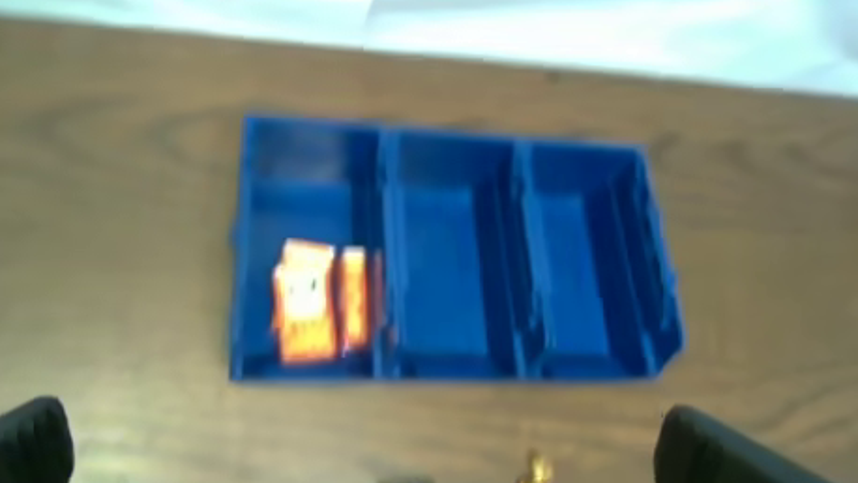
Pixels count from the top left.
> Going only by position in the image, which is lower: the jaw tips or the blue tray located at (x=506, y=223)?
The jaw tips are lower in the image.
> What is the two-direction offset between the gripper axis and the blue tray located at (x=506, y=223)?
Move 0.092m to the right and 0.128m down.
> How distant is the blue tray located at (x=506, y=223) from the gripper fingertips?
0.365m in a straight line.
